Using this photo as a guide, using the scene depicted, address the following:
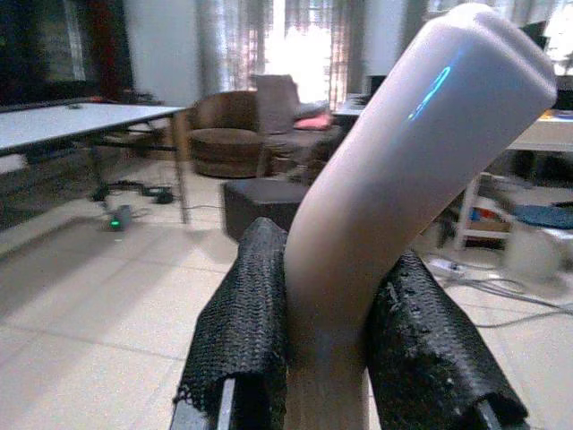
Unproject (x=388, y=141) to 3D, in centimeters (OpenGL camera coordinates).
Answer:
(1.8, 1.2, -6.3)

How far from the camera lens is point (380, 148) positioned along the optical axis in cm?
6.4

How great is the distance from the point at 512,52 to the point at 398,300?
4.7 cm

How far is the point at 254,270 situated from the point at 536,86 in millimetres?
60

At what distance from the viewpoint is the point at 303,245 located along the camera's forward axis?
0.070m

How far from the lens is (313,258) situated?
0.069 meters

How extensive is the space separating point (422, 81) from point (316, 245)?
0.034m

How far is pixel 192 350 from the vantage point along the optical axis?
60 mm

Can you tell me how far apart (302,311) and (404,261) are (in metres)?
0.023

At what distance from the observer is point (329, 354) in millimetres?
74

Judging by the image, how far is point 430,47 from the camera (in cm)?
6.4

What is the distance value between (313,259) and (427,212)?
0.073 ft

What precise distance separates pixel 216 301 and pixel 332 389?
0.034 m

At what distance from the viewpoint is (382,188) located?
6.3 centimetres

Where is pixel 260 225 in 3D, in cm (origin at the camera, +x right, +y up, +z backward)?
(-0.7, -0.4, -9.4)

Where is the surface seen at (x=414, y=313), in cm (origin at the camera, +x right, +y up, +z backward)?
(2.1, -1.7, -6.1)

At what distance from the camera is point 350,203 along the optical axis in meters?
0.065

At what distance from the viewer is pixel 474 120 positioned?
62 mm
